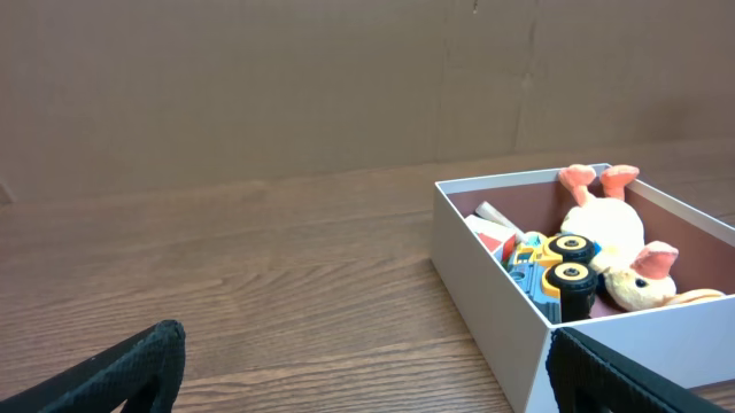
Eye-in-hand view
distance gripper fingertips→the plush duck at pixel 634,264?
Roughly 30.9 cm.

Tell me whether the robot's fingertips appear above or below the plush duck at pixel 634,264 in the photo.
Below.

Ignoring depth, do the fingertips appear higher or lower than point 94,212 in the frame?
Lower.

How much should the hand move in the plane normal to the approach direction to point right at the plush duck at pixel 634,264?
22.3 cm right and 10.6 cm down.

